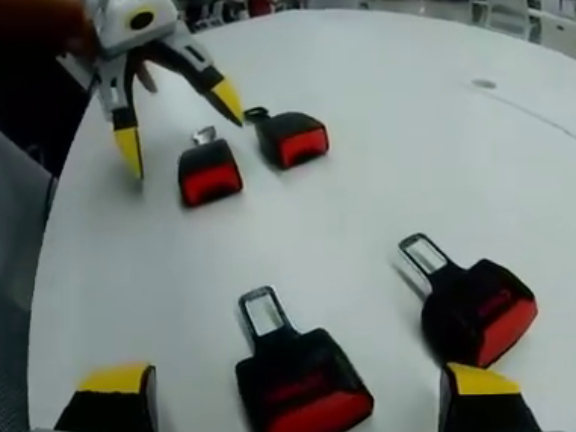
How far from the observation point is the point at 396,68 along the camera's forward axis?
0.486 m

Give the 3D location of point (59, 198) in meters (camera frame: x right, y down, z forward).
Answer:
(-0.309, -0.027, 0.353)

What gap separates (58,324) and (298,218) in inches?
8.35

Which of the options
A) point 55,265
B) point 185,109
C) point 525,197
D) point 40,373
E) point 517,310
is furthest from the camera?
point 185,109

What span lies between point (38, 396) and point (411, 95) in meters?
0.510

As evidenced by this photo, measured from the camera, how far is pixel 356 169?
0.900 feet

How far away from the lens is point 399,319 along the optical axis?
0.534 ft

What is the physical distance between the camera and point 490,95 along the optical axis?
0.369 meters

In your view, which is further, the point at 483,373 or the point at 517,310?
the point at 517,310

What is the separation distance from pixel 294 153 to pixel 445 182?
0.435 feet

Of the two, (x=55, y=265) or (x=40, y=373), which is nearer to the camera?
(x=40, y=373)

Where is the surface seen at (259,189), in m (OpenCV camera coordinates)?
(-0.025, -0.023, 0.276)

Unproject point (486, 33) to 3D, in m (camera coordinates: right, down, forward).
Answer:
(0.626, -0.588, 0.749)

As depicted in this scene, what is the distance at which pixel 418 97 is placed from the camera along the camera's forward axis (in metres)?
0.382

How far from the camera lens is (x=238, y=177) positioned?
0.858 ft

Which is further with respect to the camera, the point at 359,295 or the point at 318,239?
the point at 318,239

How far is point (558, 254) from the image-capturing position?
166 mm

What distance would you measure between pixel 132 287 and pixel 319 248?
140 mm

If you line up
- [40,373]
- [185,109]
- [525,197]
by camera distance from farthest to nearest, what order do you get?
[185,109] > [525,197] > [40,373]

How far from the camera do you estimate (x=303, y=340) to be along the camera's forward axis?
0.141 metres

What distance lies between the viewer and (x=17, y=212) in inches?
12.28

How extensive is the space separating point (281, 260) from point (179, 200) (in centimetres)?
13.2

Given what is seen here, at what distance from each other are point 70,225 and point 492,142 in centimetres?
46.4
